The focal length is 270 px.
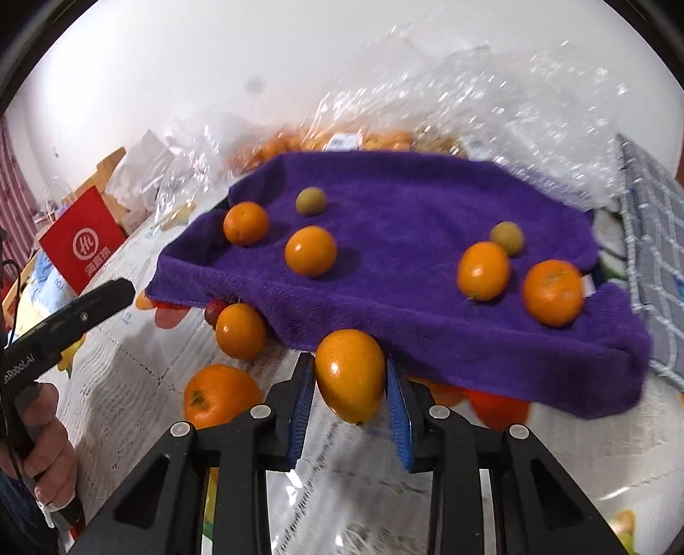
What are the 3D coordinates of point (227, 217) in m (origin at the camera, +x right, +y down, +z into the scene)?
(-0.101, -0.053, 0.218)

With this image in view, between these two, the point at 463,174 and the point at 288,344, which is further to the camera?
the point at 463,174

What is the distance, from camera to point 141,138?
406mm

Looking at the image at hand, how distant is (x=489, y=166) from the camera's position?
8.64 inches

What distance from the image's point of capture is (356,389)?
9.4 cm

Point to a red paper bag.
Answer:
[83,244]

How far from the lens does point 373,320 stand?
12.1 centimetres

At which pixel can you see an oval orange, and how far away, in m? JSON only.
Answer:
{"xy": [350, 380], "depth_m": 0.095}

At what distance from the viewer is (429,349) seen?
116 mm

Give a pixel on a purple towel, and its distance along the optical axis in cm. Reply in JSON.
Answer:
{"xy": [410, 231], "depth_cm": 20.8}

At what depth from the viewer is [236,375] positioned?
0.372 feet

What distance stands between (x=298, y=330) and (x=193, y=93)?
2.120 ft

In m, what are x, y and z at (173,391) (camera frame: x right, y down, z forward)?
(-0.113, 0.073, 0.141)

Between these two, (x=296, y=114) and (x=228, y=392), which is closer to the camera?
(x=228, y=392)

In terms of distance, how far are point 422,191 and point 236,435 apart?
25.5 centimetres

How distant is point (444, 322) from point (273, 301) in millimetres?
87

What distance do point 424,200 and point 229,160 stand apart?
0.922 ft

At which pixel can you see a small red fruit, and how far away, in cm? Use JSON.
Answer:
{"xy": [212, 312], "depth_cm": 16.1}

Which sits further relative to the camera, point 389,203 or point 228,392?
point 389,203

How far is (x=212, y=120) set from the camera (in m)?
0.303

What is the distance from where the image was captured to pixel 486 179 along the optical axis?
0.739ft
